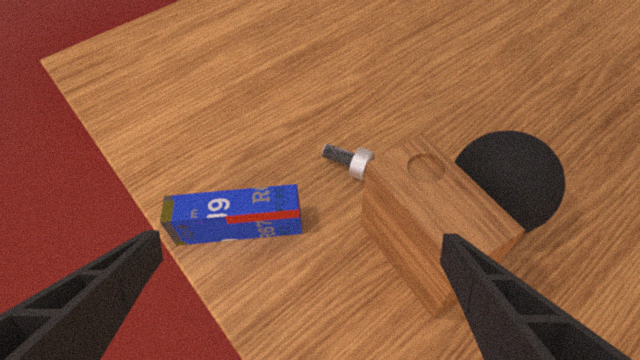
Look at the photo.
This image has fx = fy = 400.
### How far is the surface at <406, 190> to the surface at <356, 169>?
approx. 0.079 meters

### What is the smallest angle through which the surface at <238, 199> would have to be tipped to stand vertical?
approx. 90°

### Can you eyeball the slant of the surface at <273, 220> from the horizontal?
approx. 90°

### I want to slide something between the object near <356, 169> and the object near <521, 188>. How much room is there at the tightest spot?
approx. 0.055 meters

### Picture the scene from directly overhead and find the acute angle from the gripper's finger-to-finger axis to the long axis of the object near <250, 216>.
approx. 6°

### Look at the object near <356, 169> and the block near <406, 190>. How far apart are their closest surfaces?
approx. 0.026 meters

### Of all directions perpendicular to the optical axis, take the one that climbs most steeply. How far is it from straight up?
approx. 54°

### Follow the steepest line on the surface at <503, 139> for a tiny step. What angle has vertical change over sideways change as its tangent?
approx. 24°

